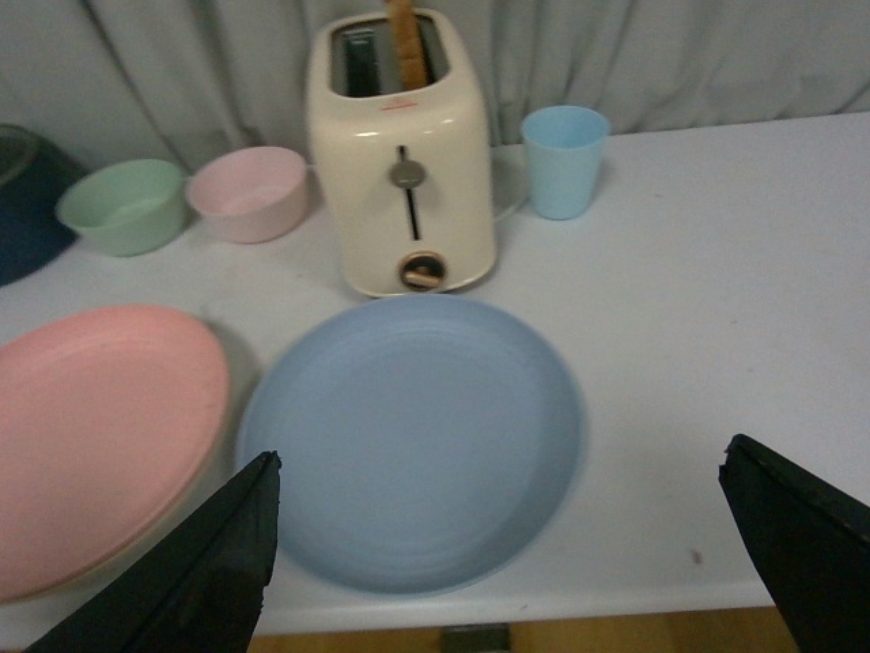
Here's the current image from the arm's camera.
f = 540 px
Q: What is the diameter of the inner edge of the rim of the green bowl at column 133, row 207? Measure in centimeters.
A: 10.9
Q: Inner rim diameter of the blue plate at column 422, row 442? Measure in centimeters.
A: 21.3
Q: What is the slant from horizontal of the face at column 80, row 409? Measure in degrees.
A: 1
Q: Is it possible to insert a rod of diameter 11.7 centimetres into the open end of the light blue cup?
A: No
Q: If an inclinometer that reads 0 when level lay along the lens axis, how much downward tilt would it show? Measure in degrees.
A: 49
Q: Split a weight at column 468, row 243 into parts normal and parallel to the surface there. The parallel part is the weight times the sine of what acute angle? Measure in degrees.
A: 86
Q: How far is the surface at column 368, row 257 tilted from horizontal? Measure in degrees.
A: 88
